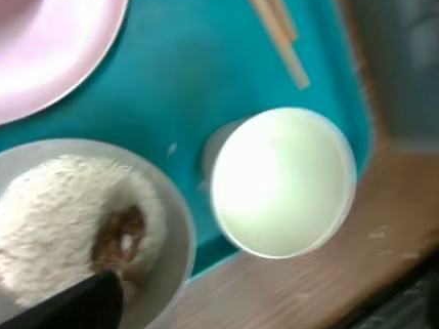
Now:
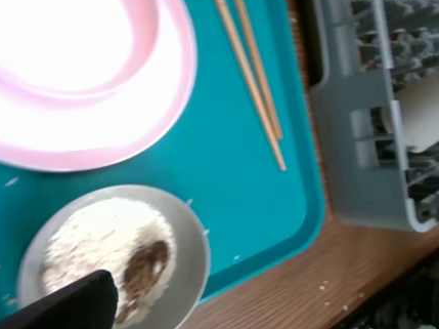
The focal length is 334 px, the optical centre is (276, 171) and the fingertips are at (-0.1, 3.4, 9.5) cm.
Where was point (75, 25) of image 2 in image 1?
out of view
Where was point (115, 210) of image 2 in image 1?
[67, 172]
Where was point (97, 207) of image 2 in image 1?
[43, 170]
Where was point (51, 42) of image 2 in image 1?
out of view
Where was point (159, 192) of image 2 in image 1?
[109, 146]
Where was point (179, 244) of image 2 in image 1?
[164, 206]
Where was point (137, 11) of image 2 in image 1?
out of view
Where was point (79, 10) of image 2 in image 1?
out of view
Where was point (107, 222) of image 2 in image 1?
[60, 188]
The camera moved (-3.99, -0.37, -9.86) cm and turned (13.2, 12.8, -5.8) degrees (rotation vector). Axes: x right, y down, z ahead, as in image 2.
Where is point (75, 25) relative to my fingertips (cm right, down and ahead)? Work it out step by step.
Same point in image 1: out of view, so can't triangulate
Depth by eye ≈ 23.7 cm
Right of the camera ≈ -14.5 cm
Down from the camera ≈ -10.5 cm
Offset = (right, down, depth) − fingertips = (-14.5, -10.5, 23.7) − (-0.1, 3.4, 9.5) = (-14.4, -13.9, 14.2) cm
Would closing now pinch that exact spot? no
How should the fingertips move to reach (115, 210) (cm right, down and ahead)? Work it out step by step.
Same point in image 1: (67, 172)
Lens distortion: small
Corrected for the turn = (67, 172) rotated by (-13.2, -12.8, 5.8) degrees = (-66, 228)
Disparity in x = -66 − 115 = -181 px
Pixels from centre = -66 − 276 = -342 px
Depth = (focal length × move right − pixels from centre × move ahead) ÷ disparity = (334 × (-3.99) − (-342) × (-9.86)) ÷ (-181) = (-1332.66 − 3372.12) ÷ (-181) = -4704.78 ÷ (-181) = 26.0 cm
Right of the camera = (x − centre x) × depth ÷ focal length = (115 − 276) × 26.0 ÷ 334 = -12.5 cm
Down from the camera = (y − centre y) × depth ÷ focal length = (210 − 171) × 26.0 ÷ 334 = 3.0 cm
Offset = (right, down, depth) − fingertips = (-12.5, 3.0, 26.0) − (-0.1, 3.4, 9.5) = (-12.4, -0.4, 16.5) cm
Would closing now pinch that exact spot? no
